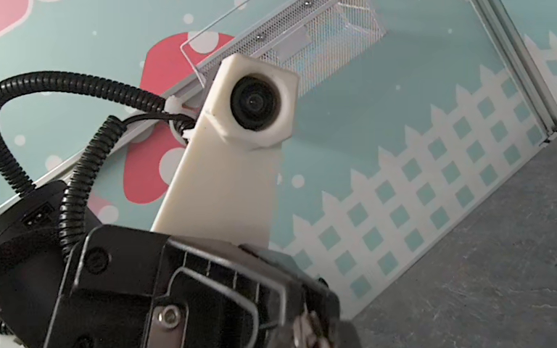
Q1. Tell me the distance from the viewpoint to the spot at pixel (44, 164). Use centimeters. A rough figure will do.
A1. I'd estimate 75 centimeters.

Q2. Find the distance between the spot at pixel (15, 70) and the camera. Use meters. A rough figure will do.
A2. It's 0.72 meters away.

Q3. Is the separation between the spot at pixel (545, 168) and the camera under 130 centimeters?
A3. yes

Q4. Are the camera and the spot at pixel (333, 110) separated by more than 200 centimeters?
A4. no

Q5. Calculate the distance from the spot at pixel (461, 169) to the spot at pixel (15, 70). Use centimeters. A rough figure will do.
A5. Around 74 centimeters, point to point.

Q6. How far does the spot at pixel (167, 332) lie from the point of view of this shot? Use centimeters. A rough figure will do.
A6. Around 16 centimeters.

